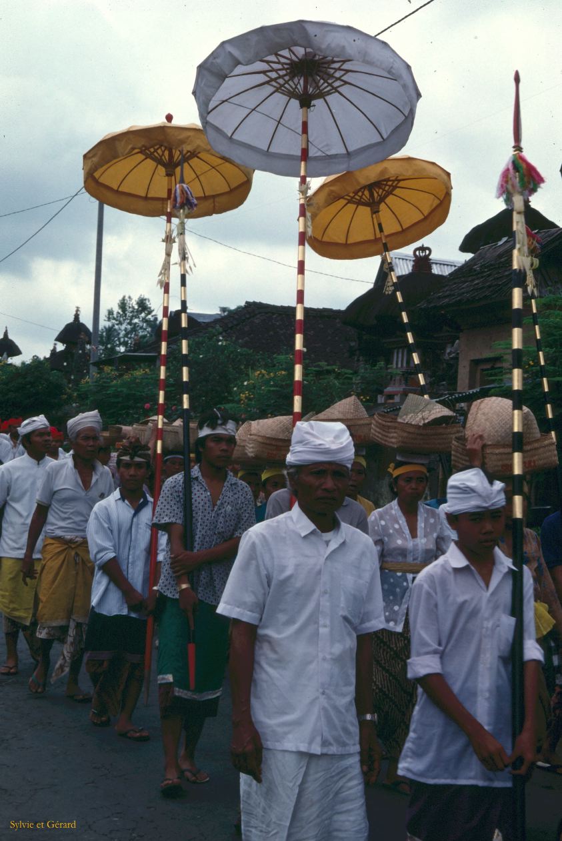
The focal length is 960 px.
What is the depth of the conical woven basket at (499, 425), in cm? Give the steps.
Endpoints: (465, 426), (539, 429)
Actual size ~ 39.5 cm
Apparent size = sqrt((539 - 465)**2 + (429 - 426)**2) = 74 px
Depth = focal length * actual size / apparent size = 960 * 39.5 / 74 = 512.4 cm
